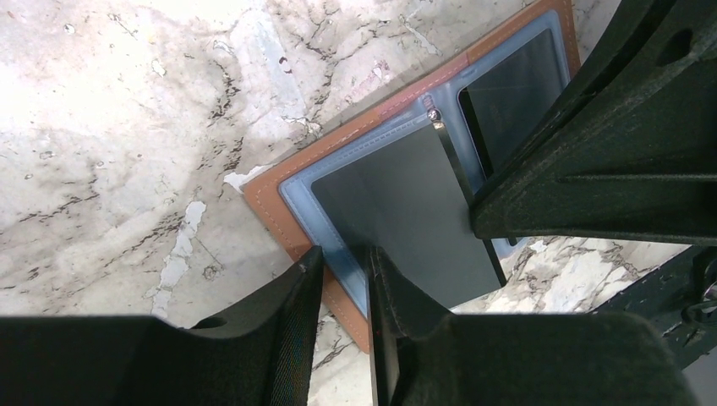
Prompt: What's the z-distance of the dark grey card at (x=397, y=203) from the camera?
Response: About 15.7 cm from the camera.

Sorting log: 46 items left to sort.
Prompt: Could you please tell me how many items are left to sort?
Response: 46 items

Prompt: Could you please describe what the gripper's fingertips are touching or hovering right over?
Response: A brown-edged, wallet-like item with dark panels

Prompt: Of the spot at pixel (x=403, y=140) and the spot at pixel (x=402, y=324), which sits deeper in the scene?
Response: The spot at pixel (x=403, y=140) is farther.

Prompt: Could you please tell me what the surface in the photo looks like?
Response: Pale, marble-patterned, with dark veins

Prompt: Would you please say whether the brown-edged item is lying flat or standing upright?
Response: Lying flat

